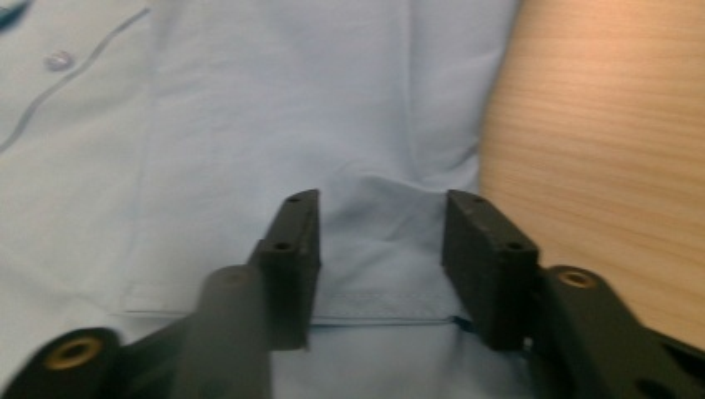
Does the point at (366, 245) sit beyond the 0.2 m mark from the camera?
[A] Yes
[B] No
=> [B]
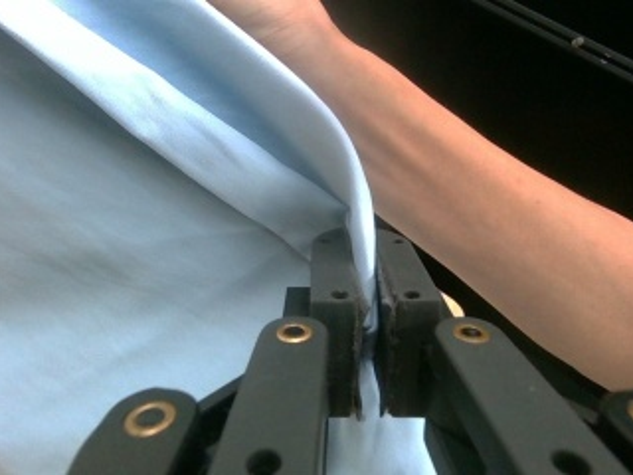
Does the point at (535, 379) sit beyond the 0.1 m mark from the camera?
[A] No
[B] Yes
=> [A]
